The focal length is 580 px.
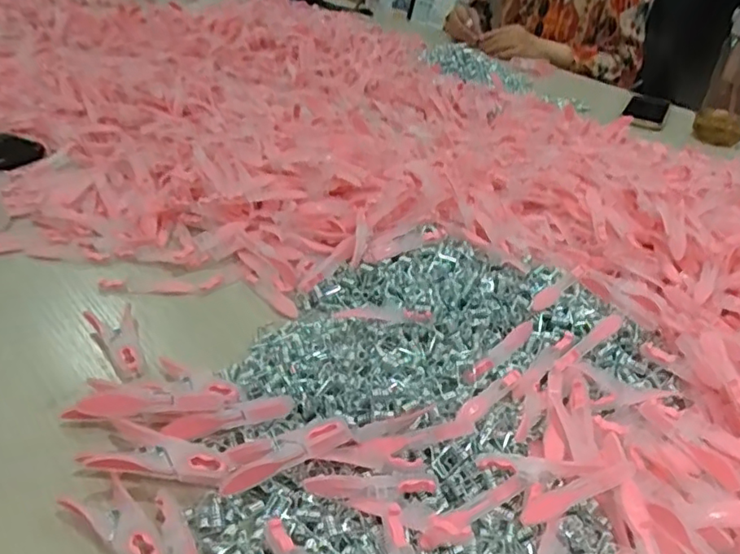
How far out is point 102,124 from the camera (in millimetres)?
699

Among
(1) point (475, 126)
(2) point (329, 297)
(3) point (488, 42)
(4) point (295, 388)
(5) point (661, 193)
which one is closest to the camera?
(4) point (295, 388)

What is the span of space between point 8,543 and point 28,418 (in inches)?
3.64

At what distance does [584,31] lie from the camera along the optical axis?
51.89 inches

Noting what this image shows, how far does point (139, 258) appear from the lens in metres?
0.53

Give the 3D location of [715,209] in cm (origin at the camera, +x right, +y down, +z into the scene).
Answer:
(34.9, -6.9, 54.8)

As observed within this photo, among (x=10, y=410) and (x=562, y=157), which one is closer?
(x=10, y=410)

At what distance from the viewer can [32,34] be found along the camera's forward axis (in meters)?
0.91

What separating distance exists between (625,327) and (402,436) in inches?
8.29

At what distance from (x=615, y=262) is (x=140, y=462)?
0.43m

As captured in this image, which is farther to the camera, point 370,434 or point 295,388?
point 295,388

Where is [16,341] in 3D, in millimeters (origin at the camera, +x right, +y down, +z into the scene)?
(-261, 50, 466)

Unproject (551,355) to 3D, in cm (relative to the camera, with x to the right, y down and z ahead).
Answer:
(14.2, 6.1, 43.0)

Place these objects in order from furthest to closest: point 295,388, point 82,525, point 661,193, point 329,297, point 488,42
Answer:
point 488,42, point 661,193, point 329,297, point 295,388, point 82,525

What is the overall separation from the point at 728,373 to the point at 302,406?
0.30 metres

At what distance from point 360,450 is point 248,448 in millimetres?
67

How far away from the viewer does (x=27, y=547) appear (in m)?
0.33

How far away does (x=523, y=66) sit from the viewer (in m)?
1.16

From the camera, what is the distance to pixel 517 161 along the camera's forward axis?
0.68 metres

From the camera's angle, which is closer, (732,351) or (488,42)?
(732,351)

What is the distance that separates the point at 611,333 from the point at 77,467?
37.9cm

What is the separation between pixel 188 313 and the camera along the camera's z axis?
0.49 metres

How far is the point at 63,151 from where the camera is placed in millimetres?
652
